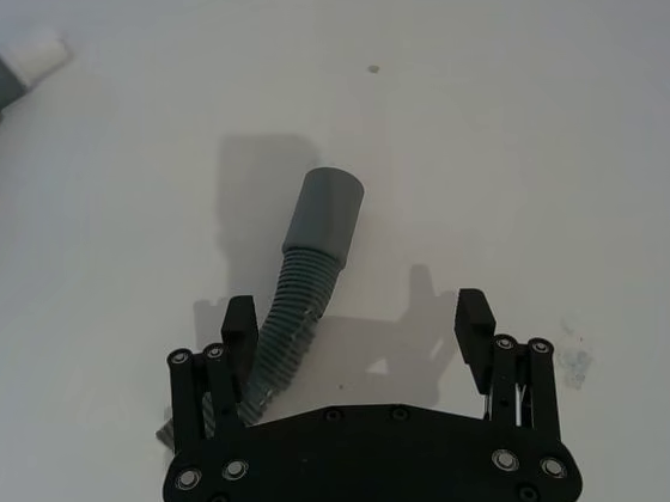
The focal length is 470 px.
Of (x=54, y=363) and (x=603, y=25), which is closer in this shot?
(x=54, y=363)

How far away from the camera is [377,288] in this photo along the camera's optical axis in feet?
0.73

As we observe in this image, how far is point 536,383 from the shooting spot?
140mm

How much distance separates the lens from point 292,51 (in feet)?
0.87

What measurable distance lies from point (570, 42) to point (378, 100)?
0.12 m

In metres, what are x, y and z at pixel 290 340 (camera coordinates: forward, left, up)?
(0.180, 0.017, -0.034)

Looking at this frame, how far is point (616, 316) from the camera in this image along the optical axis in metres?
0.22

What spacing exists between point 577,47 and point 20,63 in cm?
30.8

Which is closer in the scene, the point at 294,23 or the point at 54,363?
the point at 54,363

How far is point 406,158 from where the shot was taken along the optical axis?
0.24 metres

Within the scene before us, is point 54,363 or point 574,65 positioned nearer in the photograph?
point 54,363

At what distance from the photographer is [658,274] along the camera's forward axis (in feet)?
0.73

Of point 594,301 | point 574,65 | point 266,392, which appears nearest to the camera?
point 266,392

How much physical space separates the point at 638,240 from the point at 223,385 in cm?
20.9

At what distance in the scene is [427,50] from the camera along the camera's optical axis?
26.7 cm

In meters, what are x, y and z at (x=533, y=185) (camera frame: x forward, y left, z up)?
(0.241, -0.102, 0.034)

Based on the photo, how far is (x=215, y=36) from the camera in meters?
0.27

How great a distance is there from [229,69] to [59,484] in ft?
0.71

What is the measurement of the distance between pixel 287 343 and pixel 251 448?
0.07 metres

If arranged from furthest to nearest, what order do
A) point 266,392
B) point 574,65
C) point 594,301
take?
point 574,65 > point 594,301 > point 266,392

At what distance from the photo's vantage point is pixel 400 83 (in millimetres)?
260

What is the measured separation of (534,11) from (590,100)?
6.7cm

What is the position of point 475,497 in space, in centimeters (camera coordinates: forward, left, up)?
(9.4, -2.8, -5.0)
